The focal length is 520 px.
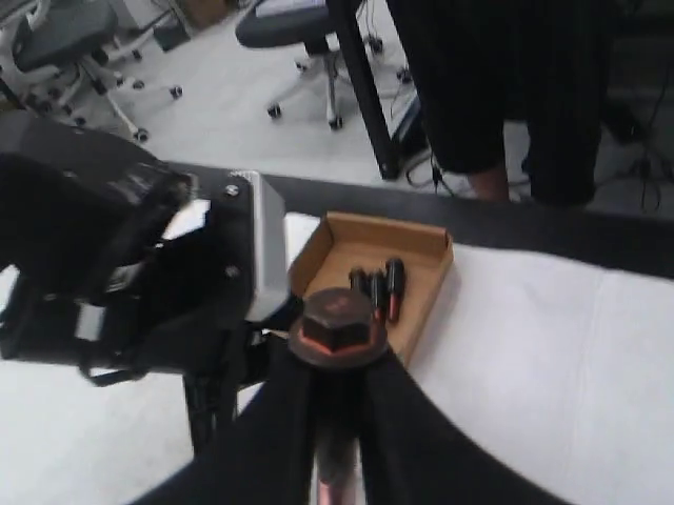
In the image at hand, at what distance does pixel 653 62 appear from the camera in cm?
169.0

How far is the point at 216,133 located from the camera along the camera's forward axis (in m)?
2.39

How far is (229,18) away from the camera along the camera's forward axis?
11.046 ft

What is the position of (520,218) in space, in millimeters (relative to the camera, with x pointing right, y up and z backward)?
(201, 12, -574)

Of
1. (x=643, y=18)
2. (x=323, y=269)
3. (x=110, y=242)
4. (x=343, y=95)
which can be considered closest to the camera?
(x=110, y=242)

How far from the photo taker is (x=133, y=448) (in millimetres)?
521

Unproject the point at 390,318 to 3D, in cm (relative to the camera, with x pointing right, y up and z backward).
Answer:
(5.2, -9.1, -52.5)

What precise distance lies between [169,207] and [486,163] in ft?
3.29

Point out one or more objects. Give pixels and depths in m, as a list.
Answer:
- copper bolt [337,319]: 0.102 m

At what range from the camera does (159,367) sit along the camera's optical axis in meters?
0.26

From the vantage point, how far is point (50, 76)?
2.41 meters

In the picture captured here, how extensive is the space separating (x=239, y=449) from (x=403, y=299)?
48.0 cm

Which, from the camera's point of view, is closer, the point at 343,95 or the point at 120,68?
the point at 343,95

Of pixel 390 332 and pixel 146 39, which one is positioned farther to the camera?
pixel 146 39

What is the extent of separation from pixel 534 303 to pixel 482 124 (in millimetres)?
632

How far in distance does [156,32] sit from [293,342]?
3884 mm

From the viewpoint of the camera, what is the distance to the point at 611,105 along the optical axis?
5.334 ft

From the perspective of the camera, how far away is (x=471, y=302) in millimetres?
520
